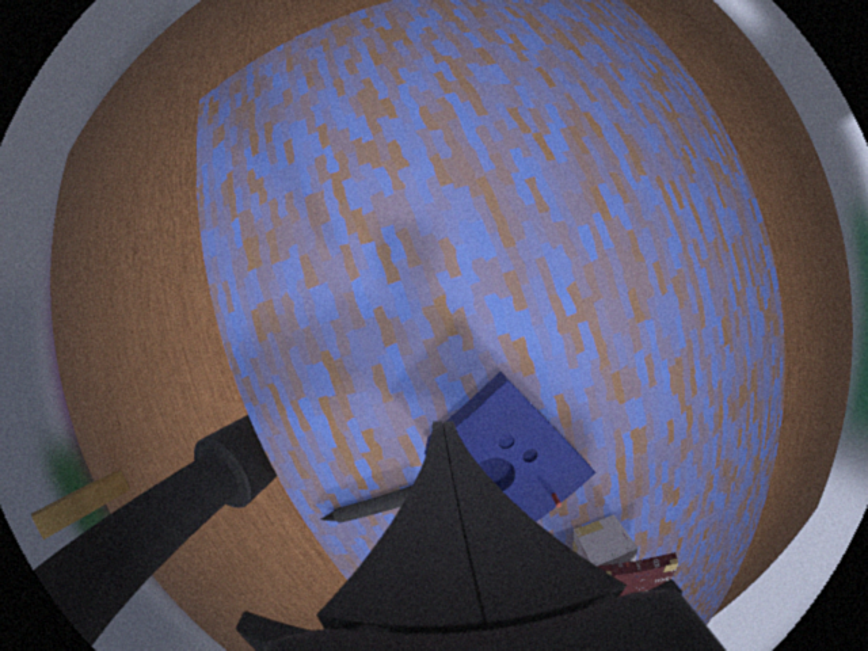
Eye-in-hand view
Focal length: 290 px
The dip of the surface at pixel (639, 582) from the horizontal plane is 20 deg.
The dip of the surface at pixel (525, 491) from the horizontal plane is 0 deg.
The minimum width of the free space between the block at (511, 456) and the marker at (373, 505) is 0.03 metres.
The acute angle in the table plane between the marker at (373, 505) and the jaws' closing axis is 28 deg.
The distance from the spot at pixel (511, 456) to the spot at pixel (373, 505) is 0.13 metres.
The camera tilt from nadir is 5 deg.
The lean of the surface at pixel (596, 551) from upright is 0 deg.
